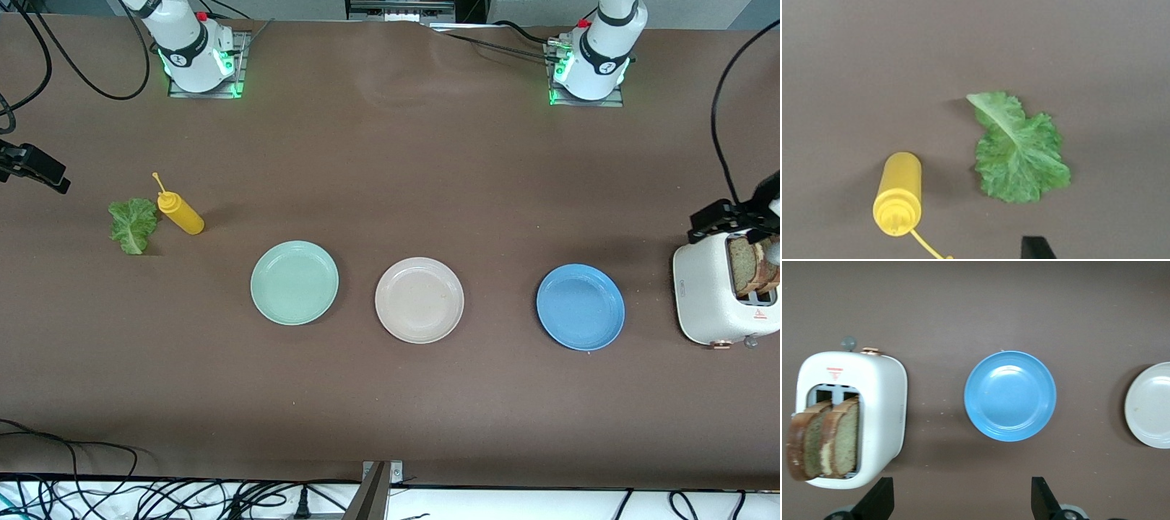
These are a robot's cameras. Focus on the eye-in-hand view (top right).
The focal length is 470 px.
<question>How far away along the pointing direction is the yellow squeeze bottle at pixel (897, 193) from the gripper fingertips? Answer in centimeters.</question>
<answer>28.6 cm</answer>
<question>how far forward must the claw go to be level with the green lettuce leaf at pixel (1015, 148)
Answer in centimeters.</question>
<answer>39.7 cm</answer>
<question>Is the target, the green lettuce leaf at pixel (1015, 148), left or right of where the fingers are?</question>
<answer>right</answer>
